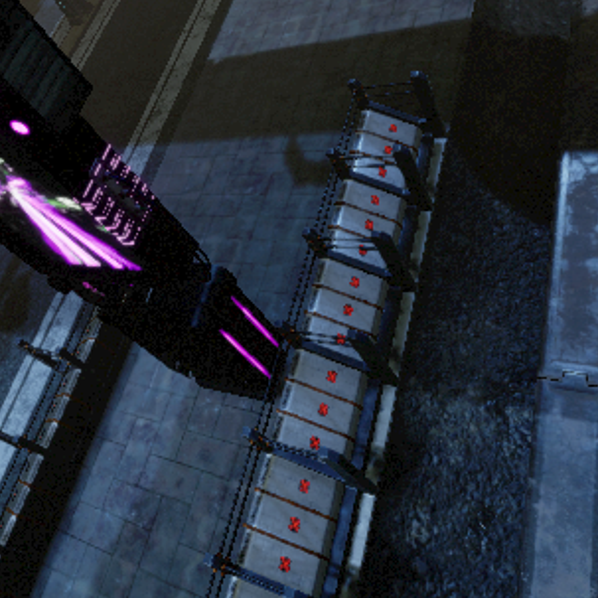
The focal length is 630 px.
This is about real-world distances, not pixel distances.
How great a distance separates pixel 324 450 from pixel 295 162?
16.7 feet

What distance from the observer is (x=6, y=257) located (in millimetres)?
11645

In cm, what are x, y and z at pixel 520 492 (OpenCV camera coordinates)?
(227, 200, 794)

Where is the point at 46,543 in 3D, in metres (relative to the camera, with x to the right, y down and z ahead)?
(-3.36, 3.17, 8.38)

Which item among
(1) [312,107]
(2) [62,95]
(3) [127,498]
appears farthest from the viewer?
(1) [312,107]

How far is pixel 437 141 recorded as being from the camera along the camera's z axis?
30.0 feet

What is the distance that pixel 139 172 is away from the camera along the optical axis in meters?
11.3

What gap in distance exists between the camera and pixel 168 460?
8.39 meters

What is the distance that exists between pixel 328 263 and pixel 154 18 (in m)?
9.21

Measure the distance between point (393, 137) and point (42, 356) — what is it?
590 centimetres

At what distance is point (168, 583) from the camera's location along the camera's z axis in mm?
7688

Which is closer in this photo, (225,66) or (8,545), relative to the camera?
(8,545)

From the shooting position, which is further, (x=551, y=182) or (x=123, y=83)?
(x=123, y=83)

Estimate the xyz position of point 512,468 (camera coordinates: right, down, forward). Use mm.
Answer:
(2236, 1786, 8033)

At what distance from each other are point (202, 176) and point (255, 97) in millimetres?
1822

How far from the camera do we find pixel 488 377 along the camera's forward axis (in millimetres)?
8402

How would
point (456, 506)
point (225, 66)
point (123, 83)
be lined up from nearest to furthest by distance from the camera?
point (456, 506) < point (225, 66) < point (123, 83)

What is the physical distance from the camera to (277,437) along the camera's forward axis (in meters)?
7.21

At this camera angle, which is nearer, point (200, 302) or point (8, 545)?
point (200, 302)

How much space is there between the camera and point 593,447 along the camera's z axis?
23.8 feet

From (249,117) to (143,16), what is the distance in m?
5.56

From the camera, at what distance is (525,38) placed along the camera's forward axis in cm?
1049

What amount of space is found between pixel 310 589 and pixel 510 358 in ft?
11.9
